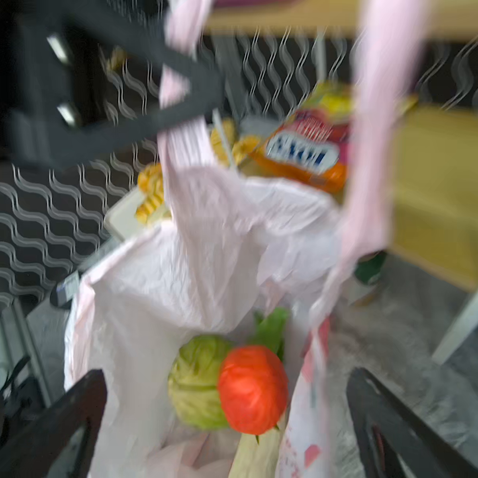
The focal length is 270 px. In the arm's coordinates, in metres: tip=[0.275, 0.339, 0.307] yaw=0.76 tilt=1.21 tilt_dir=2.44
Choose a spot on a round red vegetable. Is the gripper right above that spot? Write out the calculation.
Round red vegetable: at (253, 390)
Where the gripper would land: (294, 452)
Error right in the picture ~ -0.016 m
Error up in the picture ~ 0.029 m
Picture right, in the arm's axes = (cos(yaw), sin(yaw)) = (cos(0.76), sin(0.76)) = (0.725, 0.689)
Picture up, in the arm's axes = (-sin(yaw), cos(yaw)) = (-0.689, 0.725)
Move = error right * picture right + error up * picture up = -0.016 * (0.725, 0.689) + 0.029 * (-0.689, 0.725) = (-0.032, 0.010) m
Target = tip + move = (0.275, 0.339) + (-0.032, 0.010) = (0.243, 0.349) m
Distance to move = sqrt((-0.032)**2 + 0.010**2) = 0.034 m
Lined up (within 0.02 m)? 0.034 >= 0.02, so no
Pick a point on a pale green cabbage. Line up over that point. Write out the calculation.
Pale green cabbage: at (196, 388)
Where the gripper would land: (294, 452)
Error right in the picture ~ -0.085 m
Error up in the picture ~ 0.046 m
Picture right, in the arm's axes = (cos(yaw), sin(yaw)) = (cos(0.76), sin(0.76)) = (0.725, 0.689)
Picture up, in the arm's axes = (-sin(yaw), cos(yaw)) = (-0.689, 0.725)
Move = error right * picture right + error up * picture up = -0.085 * (0.725, 0.689) + 0.046 * (-0.689, 0.725) = (-0.093, -0.025) m
Target = tip + move = (0.275, 0.339) + (-0.093, -0.025) = (0.182, 0.314) m
Distance to move = sqrt((-0.093)**2 + (-0.025)**2) = 0.096 m
Lined up already (within 0.02 m)? 0.096 >= 0.02, so no
